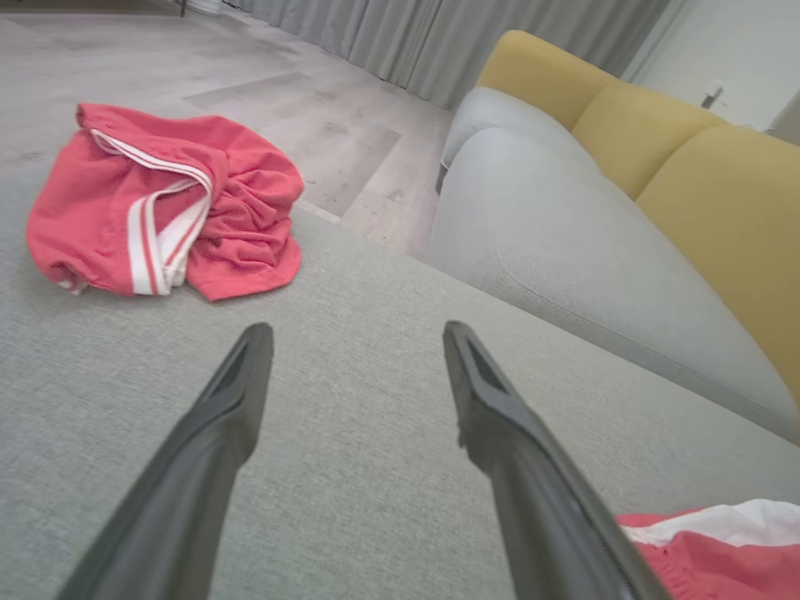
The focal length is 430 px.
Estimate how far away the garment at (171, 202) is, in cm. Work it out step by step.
Real size ≈ 16.3 cm
Opposite edges: (39, 195), (289, 210)
Apparent size = √((289 - 39)² + (210 - 195)²) = 250 px
Distance from the camera = focal length × real size / apparent size = 430 × 16.3 / 250 = 28.0 cm
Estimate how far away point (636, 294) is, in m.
0.643
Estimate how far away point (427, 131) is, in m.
2.575
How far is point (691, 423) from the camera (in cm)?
37.1
